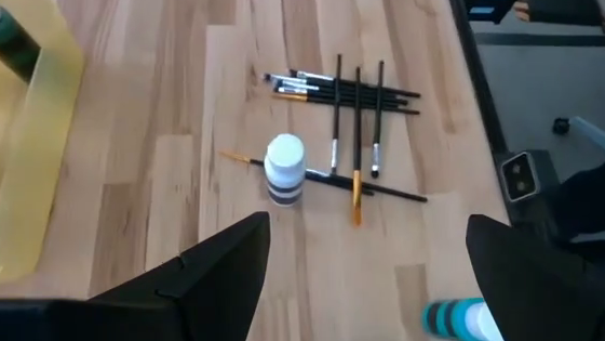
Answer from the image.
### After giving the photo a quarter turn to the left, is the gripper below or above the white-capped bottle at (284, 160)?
above

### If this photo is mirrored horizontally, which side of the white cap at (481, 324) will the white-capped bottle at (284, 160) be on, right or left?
right

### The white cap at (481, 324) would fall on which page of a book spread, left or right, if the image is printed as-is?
right

